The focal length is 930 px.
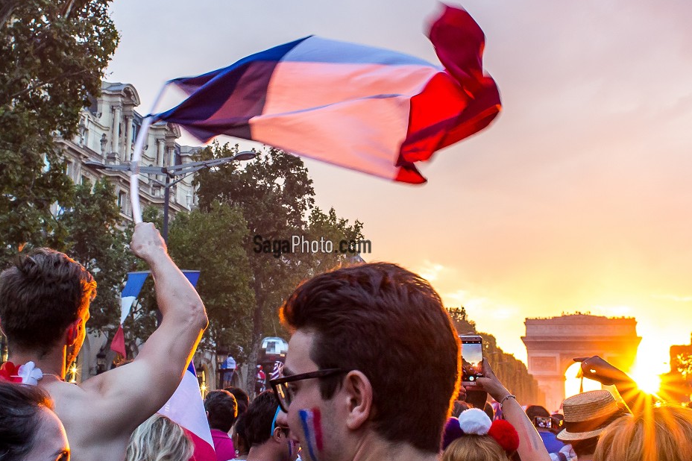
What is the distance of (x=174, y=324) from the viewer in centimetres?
316

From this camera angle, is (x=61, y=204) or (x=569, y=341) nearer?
(x=61, y=204)

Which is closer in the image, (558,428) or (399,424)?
(399,424)

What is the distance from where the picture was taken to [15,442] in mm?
2404

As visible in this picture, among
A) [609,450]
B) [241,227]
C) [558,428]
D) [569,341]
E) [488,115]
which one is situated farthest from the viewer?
[569,341]

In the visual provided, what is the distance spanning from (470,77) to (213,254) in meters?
42.3

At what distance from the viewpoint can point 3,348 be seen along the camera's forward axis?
139ft

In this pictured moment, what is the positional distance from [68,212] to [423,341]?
4044cm

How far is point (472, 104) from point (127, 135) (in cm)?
5741

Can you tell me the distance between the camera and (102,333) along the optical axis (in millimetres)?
50824

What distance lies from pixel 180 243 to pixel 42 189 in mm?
23087

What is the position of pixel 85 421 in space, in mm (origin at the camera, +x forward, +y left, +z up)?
(3032, 859, -628)

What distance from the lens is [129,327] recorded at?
4327cm

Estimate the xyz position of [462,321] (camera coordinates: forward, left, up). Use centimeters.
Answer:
(6801, -848, -665)

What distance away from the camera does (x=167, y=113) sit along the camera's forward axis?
418 cm

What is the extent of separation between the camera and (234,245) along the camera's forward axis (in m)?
46.5

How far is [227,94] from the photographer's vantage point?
4.26 meters

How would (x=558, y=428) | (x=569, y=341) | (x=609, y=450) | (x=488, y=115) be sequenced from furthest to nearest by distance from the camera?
(x=569, y=341), (x=558, y=428), (x=488, y=115), (x=609, y=450)

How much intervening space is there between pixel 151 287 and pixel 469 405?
36523 millimetres

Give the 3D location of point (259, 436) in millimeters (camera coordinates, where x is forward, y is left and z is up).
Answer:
(5461, 508, -1217)

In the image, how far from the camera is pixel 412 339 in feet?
6.80

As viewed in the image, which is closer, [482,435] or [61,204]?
[482,435]

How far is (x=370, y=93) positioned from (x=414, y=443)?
230 cm
